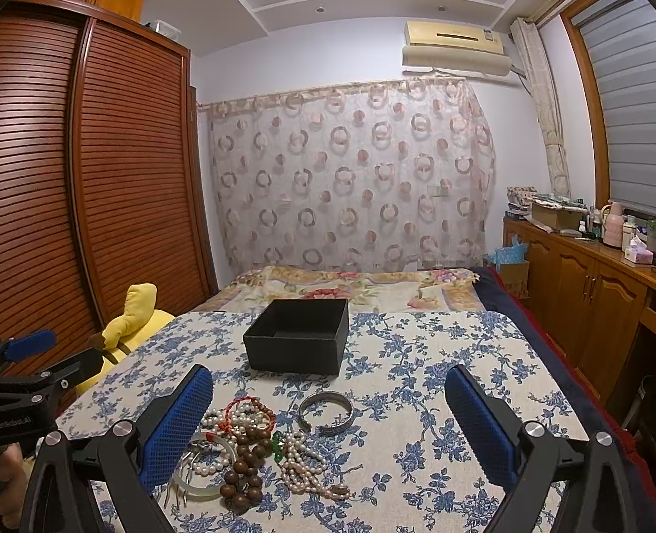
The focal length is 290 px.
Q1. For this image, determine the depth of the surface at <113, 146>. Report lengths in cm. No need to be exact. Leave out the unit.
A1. 80

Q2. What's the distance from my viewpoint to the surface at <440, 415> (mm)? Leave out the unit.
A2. 268

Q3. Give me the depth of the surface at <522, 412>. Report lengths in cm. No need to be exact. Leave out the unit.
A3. 24

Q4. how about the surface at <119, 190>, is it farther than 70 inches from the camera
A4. No.

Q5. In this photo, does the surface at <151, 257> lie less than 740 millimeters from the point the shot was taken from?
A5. No.

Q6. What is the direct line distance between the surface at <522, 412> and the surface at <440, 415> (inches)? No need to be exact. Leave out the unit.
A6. 4

